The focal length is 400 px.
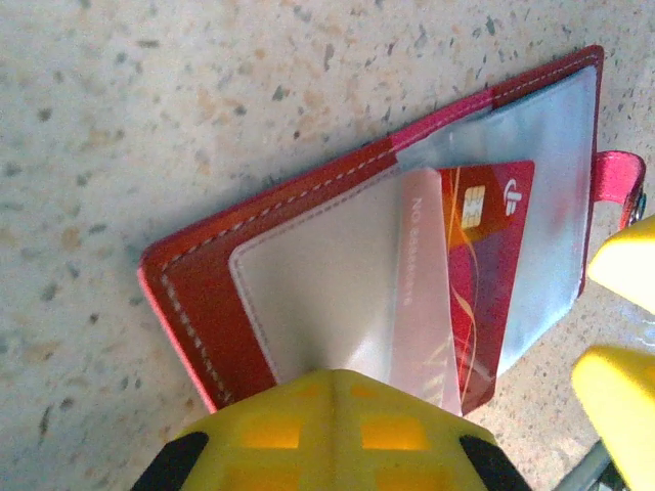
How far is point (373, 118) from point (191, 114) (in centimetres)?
4.1

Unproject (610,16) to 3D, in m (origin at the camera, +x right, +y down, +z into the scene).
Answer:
(0.101, -0.081, 0.140)

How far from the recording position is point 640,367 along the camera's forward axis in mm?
80

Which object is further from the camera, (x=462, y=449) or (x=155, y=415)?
(x=155, y=415)

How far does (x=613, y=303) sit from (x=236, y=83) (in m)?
0.242

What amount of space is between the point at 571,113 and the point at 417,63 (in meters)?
0.073

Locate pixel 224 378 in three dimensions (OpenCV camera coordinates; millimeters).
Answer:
(-21, 28, 82)

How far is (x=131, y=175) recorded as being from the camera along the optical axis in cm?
6.6

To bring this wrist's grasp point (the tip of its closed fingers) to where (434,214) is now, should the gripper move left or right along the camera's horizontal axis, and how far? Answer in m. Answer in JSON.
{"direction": "right", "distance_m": 0.027}

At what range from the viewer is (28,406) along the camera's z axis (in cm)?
6.6

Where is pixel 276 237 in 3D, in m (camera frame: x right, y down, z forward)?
(-0.010, -0.001, 0.082)

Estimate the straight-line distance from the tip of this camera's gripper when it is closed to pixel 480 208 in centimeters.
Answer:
6.5

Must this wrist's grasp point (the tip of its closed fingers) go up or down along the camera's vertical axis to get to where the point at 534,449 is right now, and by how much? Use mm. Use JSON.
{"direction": "down", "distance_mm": 76}

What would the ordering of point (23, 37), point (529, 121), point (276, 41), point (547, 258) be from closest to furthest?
point (23, 37)
point (276, 41)
point (529, 121)
point (547, 258)

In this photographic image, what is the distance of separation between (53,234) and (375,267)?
0.065m

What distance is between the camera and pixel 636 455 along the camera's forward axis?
8.1cm

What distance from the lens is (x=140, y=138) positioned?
0.214 ft

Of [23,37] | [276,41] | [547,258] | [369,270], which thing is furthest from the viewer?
[547,258]

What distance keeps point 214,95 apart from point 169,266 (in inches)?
1.23

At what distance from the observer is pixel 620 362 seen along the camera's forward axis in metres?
0.082

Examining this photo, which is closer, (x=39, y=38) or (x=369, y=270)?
(x=39, y=38)

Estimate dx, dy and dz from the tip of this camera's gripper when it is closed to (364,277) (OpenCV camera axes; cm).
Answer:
(0.8, -2.6, 0.2)

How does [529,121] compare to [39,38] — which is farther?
[529,121]

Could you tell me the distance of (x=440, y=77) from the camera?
101 millimetres

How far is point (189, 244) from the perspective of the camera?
2.85 inches

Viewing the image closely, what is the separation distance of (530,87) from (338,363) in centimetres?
9.9

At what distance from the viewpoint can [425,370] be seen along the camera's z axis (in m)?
0.115
